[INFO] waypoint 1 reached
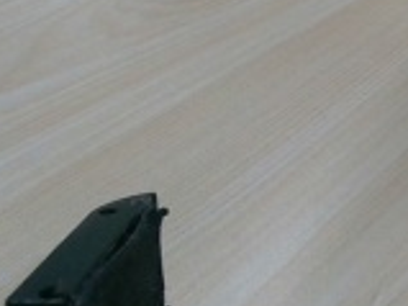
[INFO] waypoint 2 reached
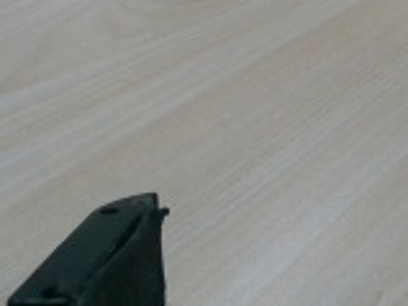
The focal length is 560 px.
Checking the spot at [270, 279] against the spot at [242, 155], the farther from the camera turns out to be the spot at [242, 155].
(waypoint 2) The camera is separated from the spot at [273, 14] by 286 mm.
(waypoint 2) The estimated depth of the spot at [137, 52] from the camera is 260 mm.
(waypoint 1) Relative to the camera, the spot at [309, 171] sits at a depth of 211 mm.
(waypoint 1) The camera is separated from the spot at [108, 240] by 82 mm.
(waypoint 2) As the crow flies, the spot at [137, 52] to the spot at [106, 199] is 84 mm.
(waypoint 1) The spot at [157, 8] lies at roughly 284 mm from the camera.
